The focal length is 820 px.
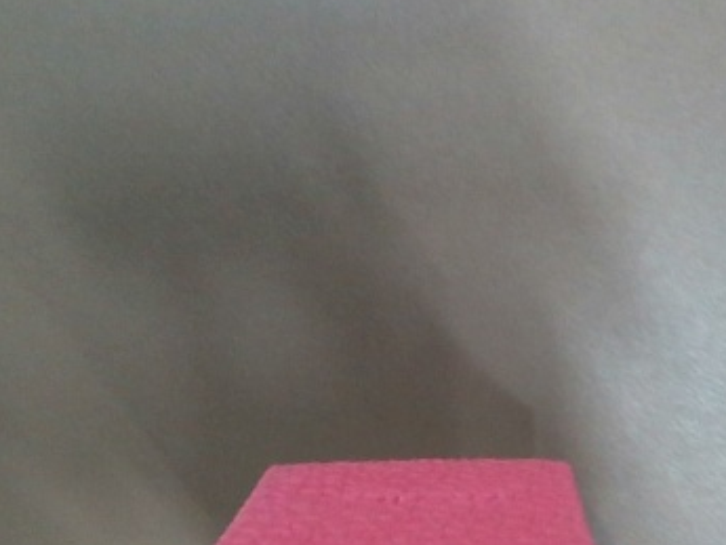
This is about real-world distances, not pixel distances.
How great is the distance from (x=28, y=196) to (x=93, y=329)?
1.36 inches

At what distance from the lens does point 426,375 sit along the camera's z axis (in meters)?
0.188

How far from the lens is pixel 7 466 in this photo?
0.209 meters

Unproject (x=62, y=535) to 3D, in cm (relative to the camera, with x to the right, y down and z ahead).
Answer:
(-7.4, 6.5, 20.7)

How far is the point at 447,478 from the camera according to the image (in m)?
0.151

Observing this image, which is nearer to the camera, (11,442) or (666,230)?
(666,230)

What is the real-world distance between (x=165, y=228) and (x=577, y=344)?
0.327ft

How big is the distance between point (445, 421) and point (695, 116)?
8.9 centimetres

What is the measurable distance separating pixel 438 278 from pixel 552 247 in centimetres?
2.7

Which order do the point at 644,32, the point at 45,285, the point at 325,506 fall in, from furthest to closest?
the point at 45,285 > the point at 644,32 > the point at 325,506

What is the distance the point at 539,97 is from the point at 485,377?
6.4 centimetres

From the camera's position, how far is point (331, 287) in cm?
19.2

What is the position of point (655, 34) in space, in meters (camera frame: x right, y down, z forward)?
(0.064, -0.052, 0.176)

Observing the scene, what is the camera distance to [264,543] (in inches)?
4.95

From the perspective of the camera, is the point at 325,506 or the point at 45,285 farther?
the point at 45,285

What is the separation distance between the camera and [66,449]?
0.676ft

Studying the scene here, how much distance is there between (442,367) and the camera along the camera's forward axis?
187 mm

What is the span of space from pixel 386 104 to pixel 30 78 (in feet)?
0.275

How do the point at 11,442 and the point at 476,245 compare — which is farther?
the point at 11,442

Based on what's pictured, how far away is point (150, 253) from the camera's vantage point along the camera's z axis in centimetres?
20.0

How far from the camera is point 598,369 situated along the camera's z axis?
18.0 centimetres

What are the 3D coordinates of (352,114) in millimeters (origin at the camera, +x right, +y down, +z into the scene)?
(-2, -35, 190)

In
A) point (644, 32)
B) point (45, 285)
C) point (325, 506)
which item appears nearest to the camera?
point (325, 506)
